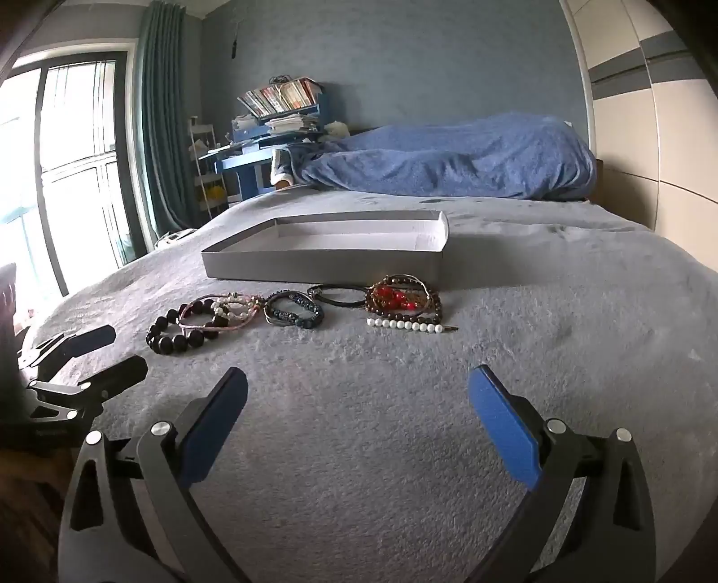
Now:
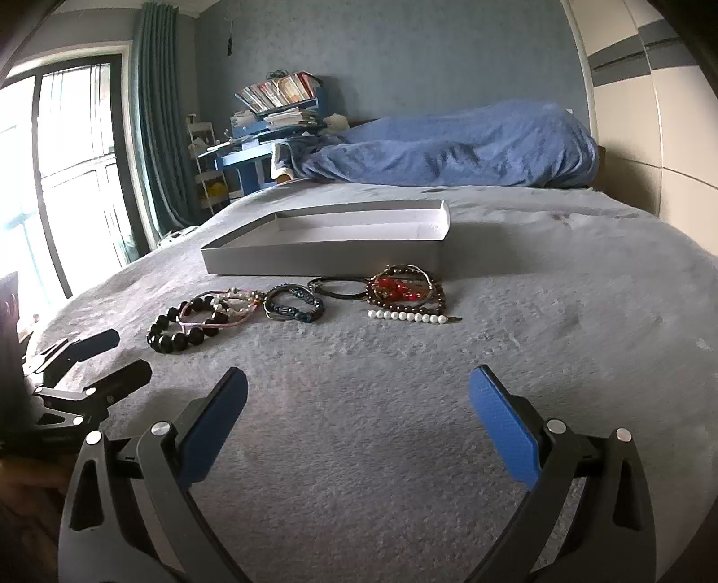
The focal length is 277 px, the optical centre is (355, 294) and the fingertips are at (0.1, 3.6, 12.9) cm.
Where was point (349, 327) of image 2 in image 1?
[349, 334]
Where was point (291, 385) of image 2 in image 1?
[292, 389]
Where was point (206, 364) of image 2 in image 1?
[207, 367]
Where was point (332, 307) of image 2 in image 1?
[331, 315]
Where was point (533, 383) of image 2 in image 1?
[527, 391]
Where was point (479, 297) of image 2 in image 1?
[475, 308]
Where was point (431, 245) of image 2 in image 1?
[429, 256]
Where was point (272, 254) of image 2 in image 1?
[272, 260]
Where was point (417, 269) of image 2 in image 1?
[415, 279]
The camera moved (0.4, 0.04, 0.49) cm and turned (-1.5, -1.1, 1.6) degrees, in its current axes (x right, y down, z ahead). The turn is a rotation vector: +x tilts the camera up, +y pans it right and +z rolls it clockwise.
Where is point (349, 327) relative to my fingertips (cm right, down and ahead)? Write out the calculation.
Same point in image 1: (349, 334)
Lens distortion: small
Corrected for the turn = (349, 334) rotated by (1.5, 1.1, -1.6) degrees = (355, 327)
Disparity in x = 355 - 349 = 6 px, too small to triangulate
Depth by eye ≈ 19.1 cm
Right of the camera = (x - centre x) * depth / focal length = (349 - 355) * 19.1 / 277 = -0.4 cm
Down from the camera = (y - centre y) * depth / focal length = (327 - 294) * 19.1 / 277 = 2.3 cm
From the fingertips = (right, down, depth) - fingertips = (-0.4, 2.3, 19.1) - (0.1, 3.6, 12.9) = (-0.5, -1.3, 6.2) cm
Is that point where the fingertips would close? no
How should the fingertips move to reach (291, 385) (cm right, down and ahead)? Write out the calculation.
Same point in image 1: (292, 389)
Lens distortion: small
Corrected for the turn = (292, 389) rotated by (1.5, 1.1, -1.6) degrees = (301, 382)
Disparity in x = 301 - 291 = 10 px
Pixels from centre = 301 - 355 = -54 px
Depth = (focal length * move right - pixels from centre * move ahead) / disparity = (277 * 0.4 - (-54) * 0.49) / 10 = (110.8 - (-26.46)) / 10 = 137.26 / 10 = 13.7 cm
Right of the camera ≈ -3.4 cm
Down from the camera ≈ 4.8 cm
From the fingertips = (right, down, depth) - fingertips = (-3.4, 4.8, 13.7) - (0.1, 3.6, 12.9) = (-3.5, 1.2, 0.8) cm
Is that point where the fingertips would close? maybe
